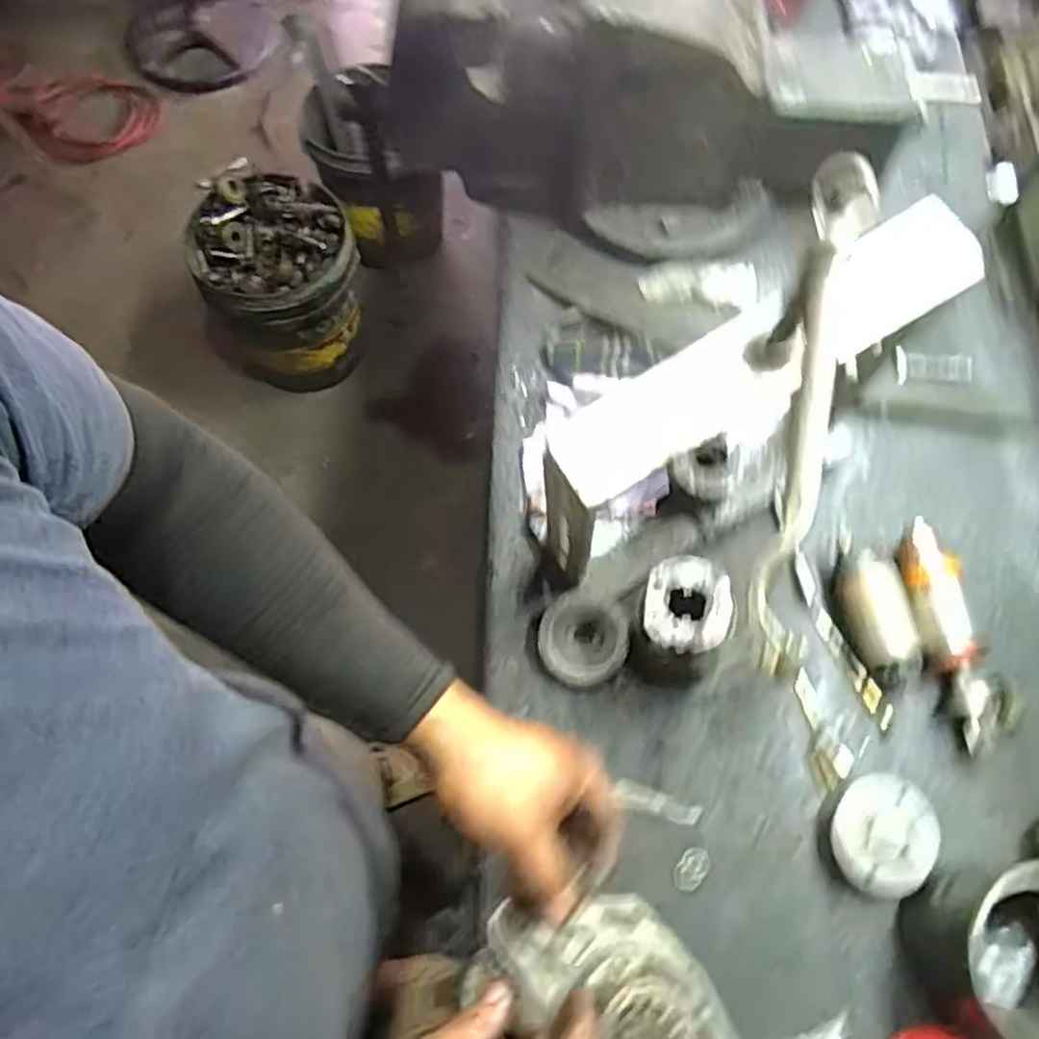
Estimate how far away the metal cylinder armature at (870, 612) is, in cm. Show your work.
Endpoints: (843, 536), (898, 687)
Actual span ~ 14.3 cm
Apparent span = sqrt((898 - 843)**2 + (687 - 536)**2) = 161 px
Focal length ~ 760 px
Distance = focal length * actual span / apparent span = 760 * 14.3 / 161 = 67.5 cm
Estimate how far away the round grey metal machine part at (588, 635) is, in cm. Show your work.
Endpoints: (583, 594), (583, 690)
Actual span ~ 8.6 cm
Apparent span = 690 - 594 = 96 px
Distance = focal length * actual span / apparent span = 760 * 8.6 / 96 = 68.1 cm
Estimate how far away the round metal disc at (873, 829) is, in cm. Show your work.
Endpoints: (880, 773), (880, 900)
Actual span ~ 10.2 cm
Apparent span = 900 - 773 = 127 px
Distance = focal length * actual span / apparent span = 760 * 10.2 / 127 = 61.0 cm
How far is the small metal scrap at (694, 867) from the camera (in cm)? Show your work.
Endpoints: (691, 847), (691, 893)
Actual span ~ 3.7 cm
Apparent span = 893 - 847 = 46 px
Distance = focal length * actual span / apparent span = 760 * 3.7 / 46 = 61.1 cm
